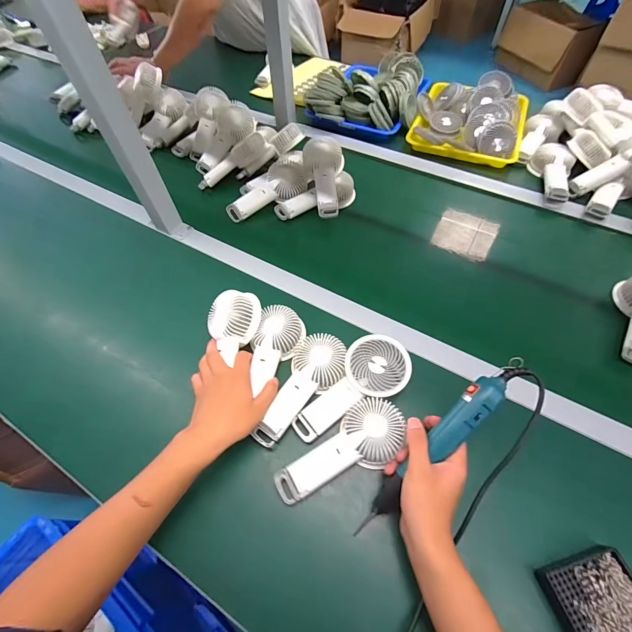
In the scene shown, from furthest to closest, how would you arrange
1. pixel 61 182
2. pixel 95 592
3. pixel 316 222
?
pixel 61 182 → pixel 316 222 → pixel 95 592

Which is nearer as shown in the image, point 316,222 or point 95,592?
point 95,592

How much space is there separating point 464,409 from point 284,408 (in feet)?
0.736

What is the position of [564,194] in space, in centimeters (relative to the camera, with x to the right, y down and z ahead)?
(49.3, -23.9, 65.6)

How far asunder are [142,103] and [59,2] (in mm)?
521

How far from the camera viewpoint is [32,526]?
0.535 meters

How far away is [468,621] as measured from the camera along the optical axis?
11.56 inches

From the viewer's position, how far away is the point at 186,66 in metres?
1.172

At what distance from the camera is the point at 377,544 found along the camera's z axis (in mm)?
384

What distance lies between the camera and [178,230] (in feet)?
2.181

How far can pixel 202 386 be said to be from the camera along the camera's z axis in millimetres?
437

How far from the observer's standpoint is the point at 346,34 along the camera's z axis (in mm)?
2261

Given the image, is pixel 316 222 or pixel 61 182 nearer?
pixel 316 222

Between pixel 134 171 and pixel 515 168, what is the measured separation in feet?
2.619

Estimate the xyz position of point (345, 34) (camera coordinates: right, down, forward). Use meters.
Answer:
(0.204, -1.921, 2.263)

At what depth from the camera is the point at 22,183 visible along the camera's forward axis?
80.1cm

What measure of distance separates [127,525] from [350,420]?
10.70 inches

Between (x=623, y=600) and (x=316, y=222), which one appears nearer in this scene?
(x=623, y=600)

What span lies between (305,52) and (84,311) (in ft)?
3.440

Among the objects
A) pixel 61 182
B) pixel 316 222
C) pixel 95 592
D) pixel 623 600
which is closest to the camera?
pixel 95 592

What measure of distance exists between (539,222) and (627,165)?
16.1cm

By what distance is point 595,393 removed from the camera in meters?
0.516

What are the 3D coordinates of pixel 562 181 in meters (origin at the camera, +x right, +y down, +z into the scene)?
(0.502, -0.273, 0.675)
